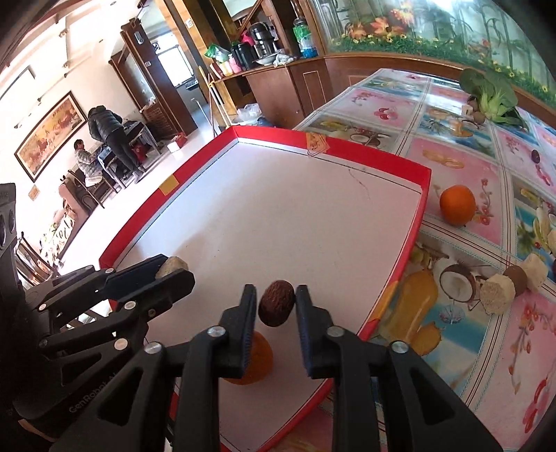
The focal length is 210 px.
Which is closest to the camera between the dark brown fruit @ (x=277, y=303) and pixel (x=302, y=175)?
dark brown fruit @ (x=277, y=303)
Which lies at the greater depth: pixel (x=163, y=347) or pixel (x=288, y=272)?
pixel (x=288, y=272)
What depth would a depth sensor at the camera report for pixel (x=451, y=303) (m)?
0.103
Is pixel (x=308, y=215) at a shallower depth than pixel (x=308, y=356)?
no
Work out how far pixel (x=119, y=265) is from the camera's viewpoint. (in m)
0.215
